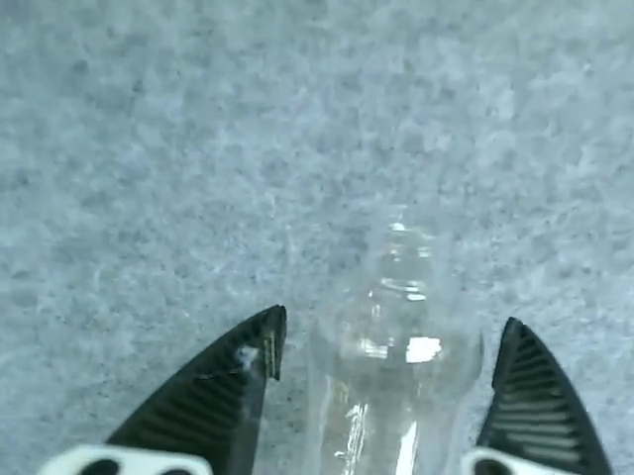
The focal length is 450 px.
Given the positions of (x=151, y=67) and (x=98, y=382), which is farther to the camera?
(x=98, y=382)

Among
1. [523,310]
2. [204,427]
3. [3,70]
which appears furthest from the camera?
[523,310]

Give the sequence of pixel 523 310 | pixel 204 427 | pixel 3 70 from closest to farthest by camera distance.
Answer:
pixel 204 427
pixel 3 70
pixel 523 310

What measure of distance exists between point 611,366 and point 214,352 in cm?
11.5

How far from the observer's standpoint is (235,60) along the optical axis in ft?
0.338

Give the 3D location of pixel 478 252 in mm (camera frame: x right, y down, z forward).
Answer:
(40, 4, 120)

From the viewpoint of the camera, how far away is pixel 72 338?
0.136 metres

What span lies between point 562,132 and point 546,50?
1.9 centimetres

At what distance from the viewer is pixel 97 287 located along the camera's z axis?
0.421 ft

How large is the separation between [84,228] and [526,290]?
12.2 centimetres

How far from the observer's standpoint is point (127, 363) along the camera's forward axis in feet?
0.456

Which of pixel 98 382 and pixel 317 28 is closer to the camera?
pixel 317 28

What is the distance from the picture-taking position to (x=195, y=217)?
4.67 inches

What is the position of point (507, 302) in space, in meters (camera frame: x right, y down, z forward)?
(0.050, 0.018, 0.125)

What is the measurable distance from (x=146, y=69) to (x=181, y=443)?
82 millimetres

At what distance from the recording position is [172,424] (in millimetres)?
83

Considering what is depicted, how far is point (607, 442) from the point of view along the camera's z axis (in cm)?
14.5

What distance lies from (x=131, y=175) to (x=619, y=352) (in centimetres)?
14.5

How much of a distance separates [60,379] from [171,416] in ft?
0.265

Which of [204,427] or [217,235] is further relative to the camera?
[217,235]

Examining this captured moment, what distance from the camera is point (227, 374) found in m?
0.098

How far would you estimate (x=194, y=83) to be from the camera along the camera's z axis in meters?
0.105

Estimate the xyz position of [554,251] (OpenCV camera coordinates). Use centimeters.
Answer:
(6.0, 0.4, 11.9)
